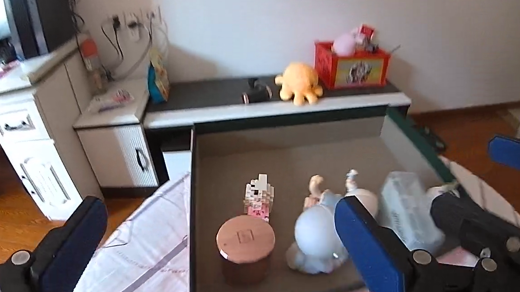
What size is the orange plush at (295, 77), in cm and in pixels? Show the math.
Actual size ≈ 16.9 cm
Opposite edges: (291, 63), (304, 102)
Size in pixels = √((304 − 291)² + (102 − 63)²) = 41 px
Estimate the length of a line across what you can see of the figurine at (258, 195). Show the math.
Actual size ≈ 2.7 cm
Opposite edges: (245, 193), (273, 199)
Size in pixels = √((273 − 245)² + (199 − 193)²) = 29 px
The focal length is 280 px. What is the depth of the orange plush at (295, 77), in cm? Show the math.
Depth = focal length × actual size ÷ size in pixels = 280 × 16.9 ÷ 41 = 115.4 cm
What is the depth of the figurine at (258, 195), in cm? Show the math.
Depth = focal length × actual size ÷ size in pixels = 280 × 2.7 ÷ 29 = 26.1 cm
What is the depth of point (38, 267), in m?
0.06
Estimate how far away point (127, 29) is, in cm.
119.4
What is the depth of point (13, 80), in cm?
74.4
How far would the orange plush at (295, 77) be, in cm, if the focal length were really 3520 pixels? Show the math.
Depth = focal length × actual size ÷ size in pixels = 3520 × 16.9 ÷ 41 = 1450.9 cm
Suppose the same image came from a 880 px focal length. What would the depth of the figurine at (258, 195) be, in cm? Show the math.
Depth = focal length × actual size ÷ size in pixels = 880 × 2.7 ÷ 29 = 81.9 cm
